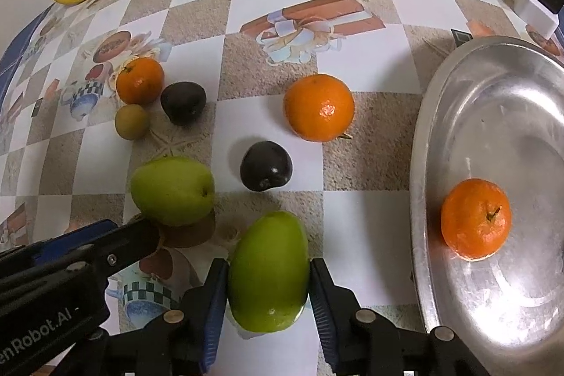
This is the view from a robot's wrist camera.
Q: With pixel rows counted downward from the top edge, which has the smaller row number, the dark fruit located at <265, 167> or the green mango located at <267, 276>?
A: The dark fruit
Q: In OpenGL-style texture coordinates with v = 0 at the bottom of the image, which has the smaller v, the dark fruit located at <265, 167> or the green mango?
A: The green mango
